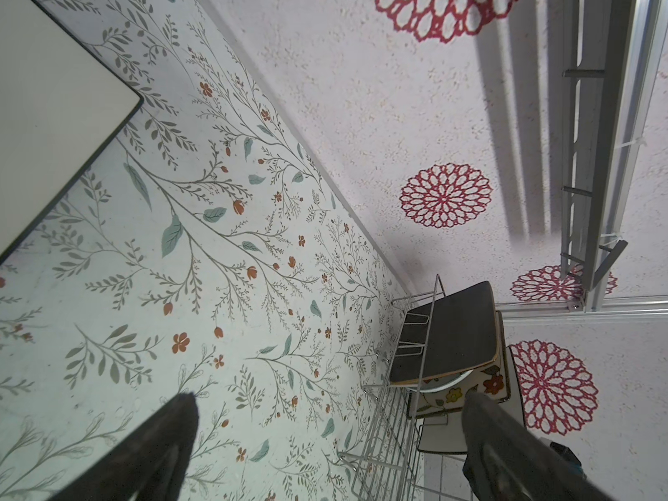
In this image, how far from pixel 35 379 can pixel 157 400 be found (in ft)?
0.264

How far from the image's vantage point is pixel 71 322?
0.634ft

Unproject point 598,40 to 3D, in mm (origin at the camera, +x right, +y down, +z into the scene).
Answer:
(226, -168, 242)

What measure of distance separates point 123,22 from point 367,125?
1.081 ft

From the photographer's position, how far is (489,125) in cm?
43.4

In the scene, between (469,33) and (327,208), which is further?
(327,208)

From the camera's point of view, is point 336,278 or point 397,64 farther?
point 336,278

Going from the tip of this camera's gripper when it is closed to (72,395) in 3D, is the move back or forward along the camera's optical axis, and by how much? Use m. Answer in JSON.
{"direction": "forward", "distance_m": 0.094}

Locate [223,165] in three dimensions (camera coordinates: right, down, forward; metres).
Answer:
(-0.128, -0.092, 0.322)

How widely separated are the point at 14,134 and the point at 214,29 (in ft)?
0.821

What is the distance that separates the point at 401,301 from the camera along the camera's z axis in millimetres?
726

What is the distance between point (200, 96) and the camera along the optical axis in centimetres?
31.0

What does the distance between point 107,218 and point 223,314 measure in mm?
130

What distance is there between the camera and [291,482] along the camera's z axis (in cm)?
33.7

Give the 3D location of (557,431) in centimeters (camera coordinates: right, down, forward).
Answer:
(52.0, 39.4, 66.1)

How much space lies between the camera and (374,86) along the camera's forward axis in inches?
16.50

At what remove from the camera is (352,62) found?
0.397 metres

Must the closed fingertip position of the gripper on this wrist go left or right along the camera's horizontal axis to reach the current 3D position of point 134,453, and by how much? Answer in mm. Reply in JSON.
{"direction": "left", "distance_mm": 46}

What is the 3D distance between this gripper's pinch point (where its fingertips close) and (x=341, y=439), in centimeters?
40.5

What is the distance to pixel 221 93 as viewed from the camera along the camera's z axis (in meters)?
0.334

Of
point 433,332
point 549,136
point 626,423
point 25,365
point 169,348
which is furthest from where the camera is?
point 626,423

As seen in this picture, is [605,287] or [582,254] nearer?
[582,254]

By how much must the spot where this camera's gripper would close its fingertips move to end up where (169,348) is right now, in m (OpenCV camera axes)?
(-0.142, 0.030, 0.150)

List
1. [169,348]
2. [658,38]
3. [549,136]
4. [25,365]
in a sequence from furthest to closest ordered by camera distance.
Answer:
1. [549,136]
2. [658,38]
3. [169,348]
4. [25,365]

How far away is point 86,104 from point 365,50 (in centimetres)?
32.6

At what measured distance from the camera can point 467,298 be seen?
1.828 feet

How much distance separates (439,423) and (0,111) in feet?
2.533
